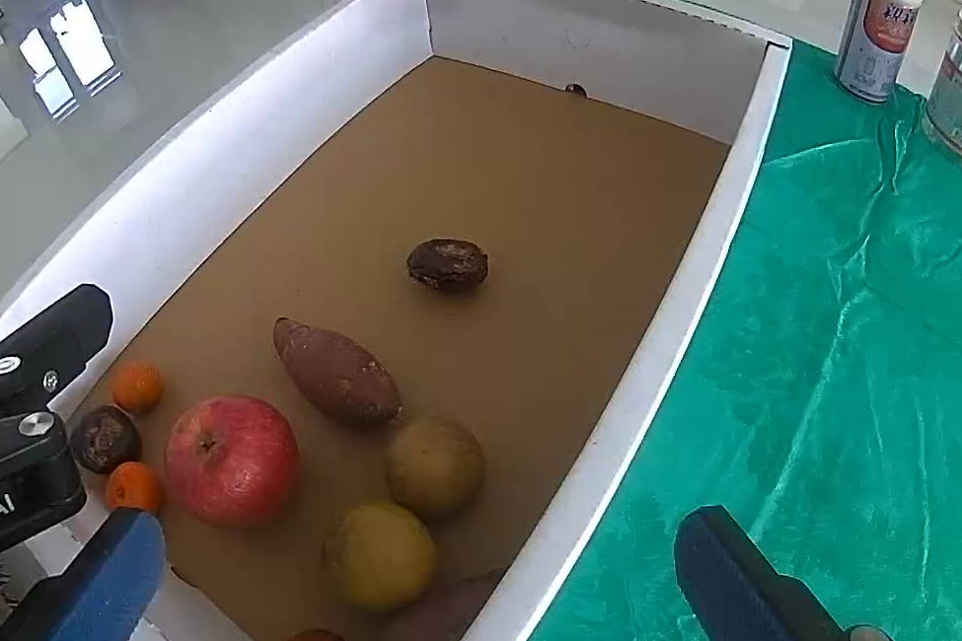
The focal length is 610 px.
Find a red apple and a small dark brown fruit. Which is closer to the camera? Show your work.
Red apple: at (234, 448), depth ≈ 25.7 cm
Small dark brown fruit: at (447, 265), depth ≈ 33.1 cm
Depths: 25.7 < 33.1
Answer: red apple
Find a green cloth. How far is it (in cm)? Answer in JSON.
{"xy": [925, 394], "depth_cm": 26.9}
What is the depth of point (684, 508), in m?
0.268
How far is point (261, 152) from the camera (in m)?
0.394
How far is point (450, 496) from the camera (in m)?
0.263
